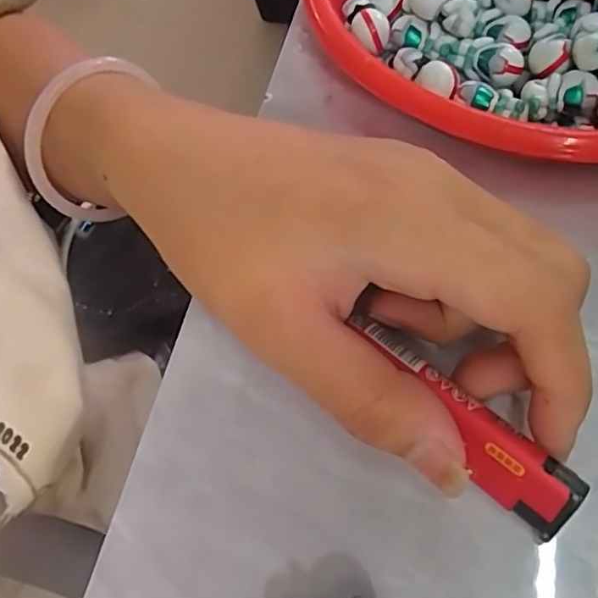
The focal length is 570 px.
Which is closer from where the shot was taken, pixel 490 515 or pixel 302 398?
pixel 490 515

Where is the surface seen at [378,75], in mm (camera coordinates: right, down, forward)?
(26, -72, 178)

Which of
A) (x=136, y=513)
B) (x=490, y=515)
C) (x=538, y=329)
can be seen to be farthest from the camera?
(x=136, y=513)

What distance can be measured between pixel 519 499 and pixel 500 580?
2.1 cm

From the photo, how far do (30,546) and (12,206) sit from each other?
133mm

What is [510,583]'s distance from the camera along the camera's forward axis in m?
0.14

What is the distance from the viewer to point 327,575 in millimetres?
146

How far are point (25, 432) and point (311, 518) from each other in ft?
0.46

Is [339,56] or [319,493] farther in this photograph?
[339,56]

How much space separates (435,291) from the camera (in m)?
0.12

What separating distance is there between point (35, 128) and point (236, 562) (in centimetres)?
16.7

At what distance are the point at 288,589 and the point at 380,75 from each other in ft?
0.49

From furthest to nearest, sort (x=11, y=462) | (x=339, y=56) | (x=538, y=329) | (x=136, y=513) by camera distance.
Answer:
(x=11, y=462) → (x=339, y=56) → (x=136, y=513) → (x=538, y=329)

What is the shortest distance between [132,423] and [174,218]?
0.657 ft

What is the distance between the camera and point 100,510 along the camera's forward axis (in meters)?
0.29

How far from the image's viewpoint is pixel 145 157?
0.535ft

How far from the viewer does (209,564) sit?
15.4 centimetres

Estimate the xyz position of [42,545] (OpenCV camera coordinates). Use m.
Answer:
(-0.098, 0.097, 0.253)

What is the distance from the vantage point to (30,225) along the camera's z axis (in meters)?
0.25

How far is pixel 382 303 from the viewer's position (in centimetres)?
15.7

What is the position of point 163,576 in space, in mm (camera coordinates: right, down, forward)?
(-32, 70, 156)

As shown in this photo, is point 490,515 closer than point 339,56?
Yes

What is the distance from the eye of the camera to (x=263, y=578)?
0.15 m
